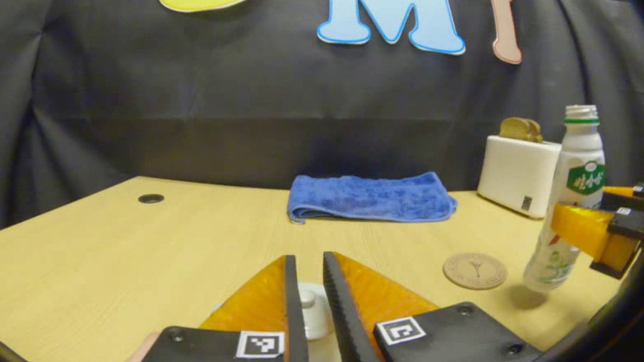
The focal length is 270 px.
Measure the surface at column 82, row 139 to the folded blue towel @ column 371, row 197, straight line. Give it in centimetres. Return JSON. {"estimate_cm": 80.9}
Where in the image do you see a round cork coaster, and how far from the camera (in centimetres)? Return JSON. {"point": [474, 271], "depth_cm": 27.4}
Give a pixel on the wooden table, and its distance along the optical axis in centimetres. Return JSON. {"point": [95, 271], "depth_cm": 21.1}
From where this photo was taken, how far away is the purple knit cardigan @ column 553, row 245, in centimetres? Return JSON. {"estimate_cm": null}
